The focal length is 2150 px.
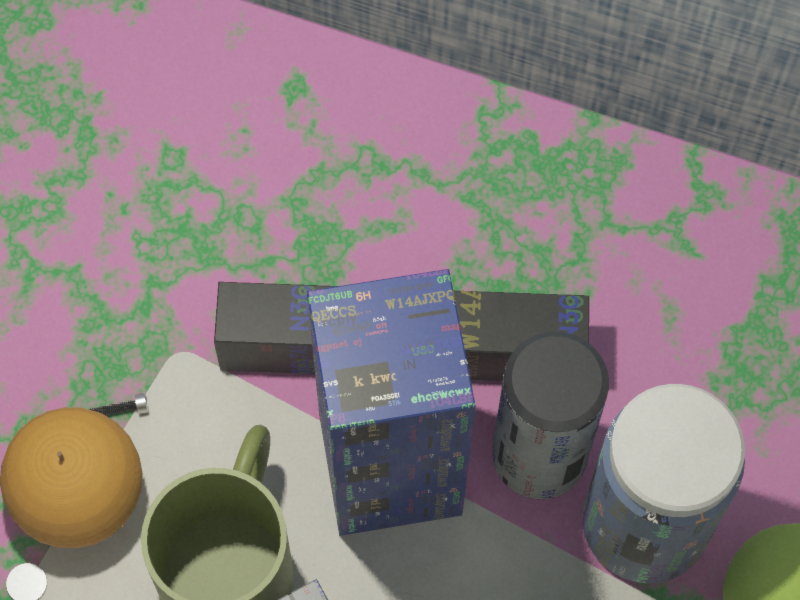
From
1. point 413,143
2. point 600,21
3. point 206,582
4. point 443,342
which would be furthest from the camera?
point 600,21

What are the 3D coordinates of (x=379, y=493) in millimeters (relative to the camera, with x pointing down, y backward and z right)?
(100, -1114, -11)

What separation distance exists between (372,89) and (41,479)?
319 mm

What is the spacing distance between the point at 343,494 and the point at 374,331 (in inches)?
4.92

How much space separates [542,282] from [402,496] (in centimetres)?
17.6

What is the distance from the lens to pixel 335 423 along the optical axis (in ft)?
3.274

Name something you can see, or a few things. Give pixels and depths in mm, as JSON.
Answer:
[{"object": "jar", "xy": [663, 482], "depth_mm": 1041}, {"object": "mug", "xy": [220, 532], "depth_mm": 1177}]

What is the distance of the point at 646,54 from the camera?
4.665 ft

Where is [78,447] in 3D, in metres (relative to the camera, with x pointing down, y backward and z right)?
(0.077, -1.127, -0.169)

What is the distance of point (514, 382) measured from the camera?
107.2cm

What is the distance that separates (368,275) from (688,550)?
0.833 feet

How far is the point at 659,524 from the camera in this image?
3.459 ft

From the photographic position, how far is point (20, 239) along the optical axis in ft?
4.078

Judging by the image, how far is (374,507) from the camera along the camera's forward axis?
113.8cm

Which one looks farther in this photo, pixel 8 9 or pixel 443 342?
pixel 8 9

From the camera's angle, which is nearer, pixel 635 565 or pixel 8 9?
pixel 635 565

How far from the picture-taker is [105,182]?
1.256 meters

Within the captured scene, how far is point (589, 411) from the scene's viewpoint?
1068 millimetres
